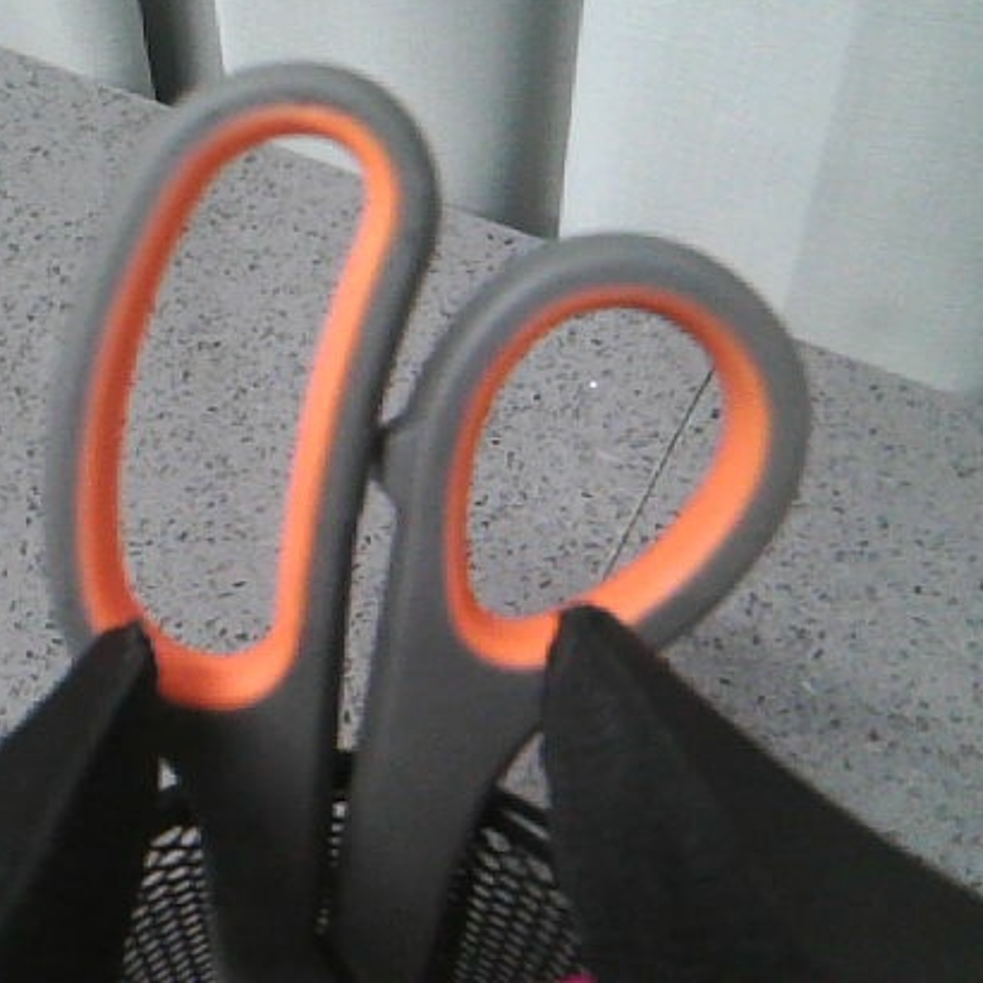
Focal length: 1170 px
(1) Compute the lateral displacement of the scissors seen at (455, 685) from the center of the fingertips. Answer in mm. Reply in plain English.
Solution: 9 millimetres to the right to line up with the scissors seen at (455, 685).
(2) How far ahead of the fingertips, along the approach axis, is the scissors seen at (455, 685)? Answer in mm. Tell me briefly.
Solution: It's 6 millimetres.
